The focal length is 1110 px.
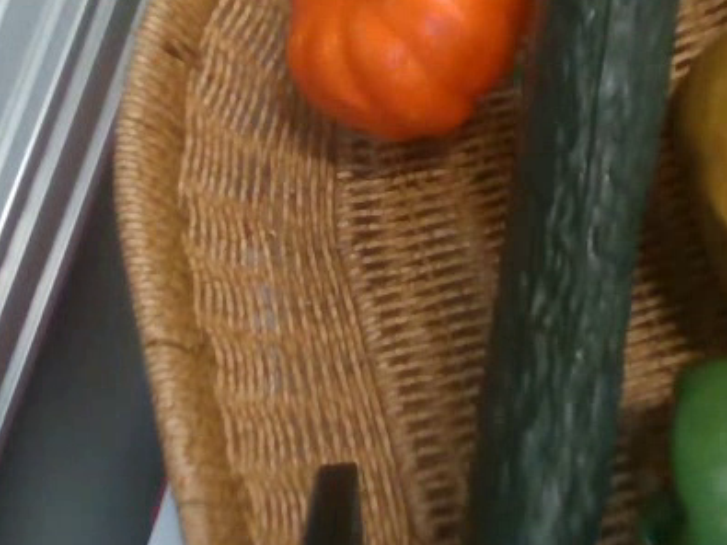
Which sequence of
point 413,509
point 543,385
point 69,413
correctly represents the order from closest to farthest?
point 543,385 → point 413,509 → point 69,413

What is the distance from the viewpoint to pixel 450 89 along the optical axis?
322 mm

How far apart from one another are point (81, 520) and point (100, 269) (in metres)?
0.11

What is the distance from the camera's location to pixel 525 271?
250mm

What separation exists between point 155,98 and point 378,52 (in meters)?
0.07

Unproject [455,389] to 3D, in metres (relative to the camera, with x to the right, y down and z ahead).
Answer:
(0.028, 0.036, 0.339)

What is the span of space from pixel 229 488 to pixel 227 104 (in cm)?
12.7

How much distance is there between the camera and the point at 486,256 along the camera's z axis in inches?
13.71

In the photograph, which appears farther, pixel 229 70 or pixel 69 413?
pixel 69 413

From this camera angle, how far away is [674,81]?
1.134 ft

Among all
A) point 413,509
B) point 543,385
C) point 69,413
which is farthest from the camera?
point 69,413

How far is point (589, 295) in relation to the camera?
24.3 cm

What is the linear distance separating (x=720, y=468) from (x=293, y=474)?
0.12 meters

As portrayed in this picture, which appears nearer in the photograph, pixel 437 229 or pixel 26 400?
pixel 437 229

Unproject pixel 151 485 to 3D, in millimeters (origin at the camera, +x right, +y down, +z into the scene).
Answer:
(-85, 86, 450)

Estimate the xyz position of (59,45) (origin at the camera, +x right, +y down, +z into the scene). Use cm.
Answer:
(-13.0, -9.7, 48.6)

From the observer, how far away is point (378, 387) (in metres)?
0.34

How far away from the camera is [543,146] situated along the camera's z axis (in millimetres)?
255

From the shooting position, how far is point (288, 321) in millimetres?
349

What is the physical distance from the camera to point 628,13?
255 millimetres

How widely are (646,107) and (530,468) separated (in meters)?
0.09

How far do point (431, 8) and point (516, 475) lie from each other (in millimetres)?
138

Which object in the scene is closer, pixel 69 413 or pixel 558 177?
pixel 558 177
